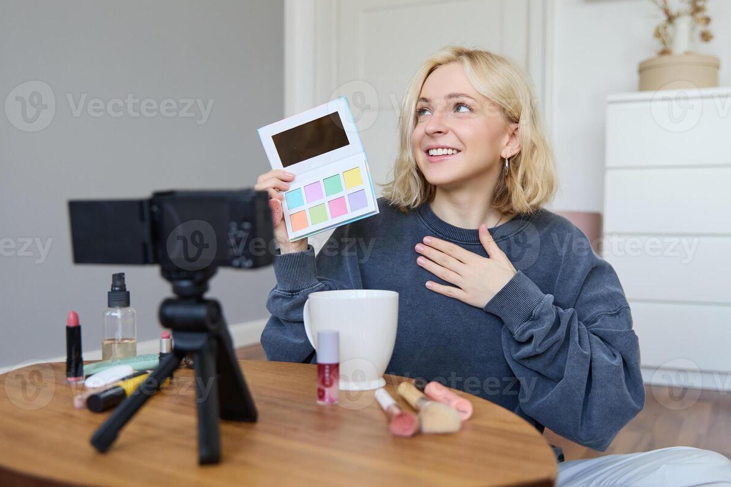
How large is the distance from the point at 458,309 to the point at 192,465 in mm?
616

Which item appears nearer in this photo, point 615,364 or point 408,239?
point 615,364

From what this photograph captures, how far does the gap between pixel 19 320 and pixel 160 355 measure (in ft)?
5.71

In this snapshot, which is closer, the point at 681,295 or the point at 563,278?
the point at 563,278

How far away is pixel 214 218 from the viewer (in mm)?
531

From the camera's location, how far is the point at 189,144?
10.2ft

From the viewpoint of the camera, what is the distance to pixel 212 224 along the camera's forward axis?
53cm

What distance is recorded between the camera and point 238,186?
11.2ft

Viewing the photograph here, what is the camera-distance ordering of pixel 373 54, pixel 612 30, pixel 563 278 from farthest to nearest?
pixel 373 54, pixel 612 30, pixel 563 278

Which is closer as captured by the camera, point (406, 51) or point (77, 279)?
point (77, 279)

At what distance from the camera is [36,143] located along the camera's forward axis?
240 centimetres

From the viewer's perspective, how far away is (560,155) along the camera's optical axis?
342 cm

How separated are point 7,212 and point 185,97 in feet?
3.33

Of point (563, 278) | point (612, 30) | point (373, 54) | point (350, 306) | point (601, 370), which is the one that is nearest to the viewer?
point (350, 306)

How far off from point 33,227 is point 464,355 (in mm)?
1855

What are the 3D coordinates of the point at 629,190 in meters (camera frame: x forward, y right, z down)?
(2.82, 1.09, -0.22)

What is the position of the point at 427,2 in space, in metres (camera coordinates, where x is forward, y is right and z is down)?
(3.70, 0.33, -1.28)

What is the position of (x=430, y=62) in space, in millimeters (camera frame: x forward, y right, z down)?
(1258, 117, -327)

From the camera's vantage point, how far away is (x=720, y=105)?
2.68 metres

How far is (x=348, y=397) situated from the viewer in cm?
73

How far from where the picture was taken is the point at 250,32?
11.5 feet

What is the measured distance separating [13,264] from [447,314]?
179 cm

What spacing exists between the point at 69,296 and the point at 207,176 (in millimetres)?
920
